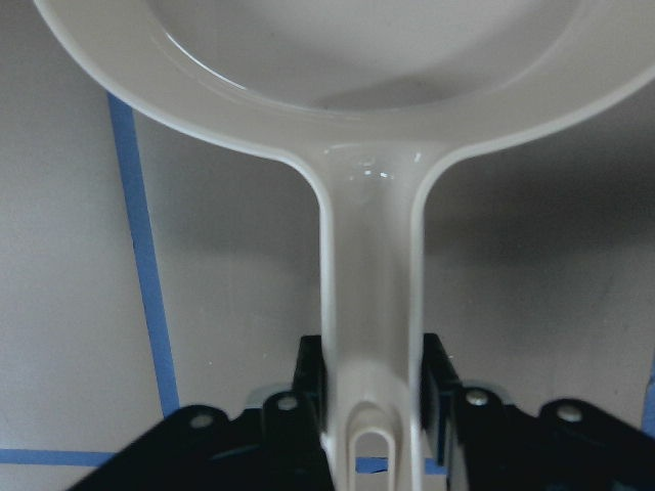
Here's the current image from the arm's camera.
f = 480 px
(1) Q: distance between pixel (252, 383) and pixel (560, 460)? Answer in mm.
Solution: about 164 millimetres
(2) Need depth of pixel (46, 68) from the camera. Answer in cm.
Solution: about 19.6 centimetres
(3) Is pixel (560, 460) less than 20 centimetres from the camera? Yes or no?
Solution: yes
